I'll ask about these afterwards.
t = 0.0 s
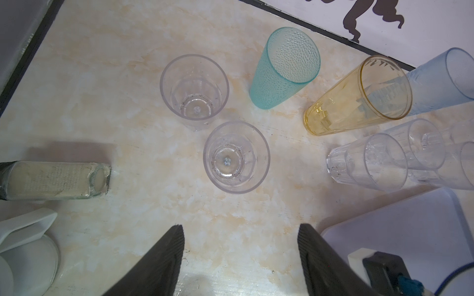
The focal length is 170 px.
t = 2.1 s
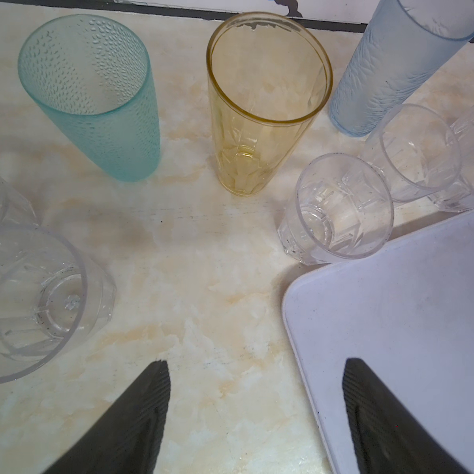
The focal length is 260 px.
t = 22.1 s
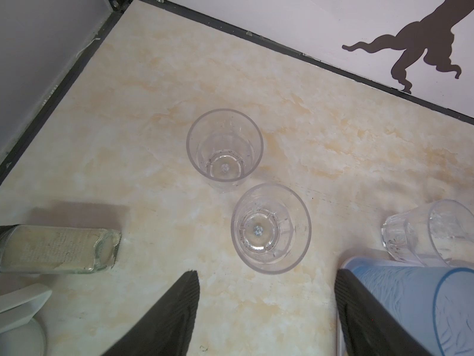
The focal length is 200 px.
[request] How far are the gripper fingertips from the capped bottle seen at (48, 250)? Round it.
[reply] 0.24 m from the fingertips.
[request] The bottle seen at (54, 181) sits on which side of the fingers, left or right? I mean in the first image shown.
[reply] Going by the photo, left.
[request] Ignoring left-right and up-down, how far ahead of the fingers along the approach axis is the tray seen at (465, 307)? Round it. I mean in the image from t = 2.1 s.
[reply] I'd say 0.17 m.
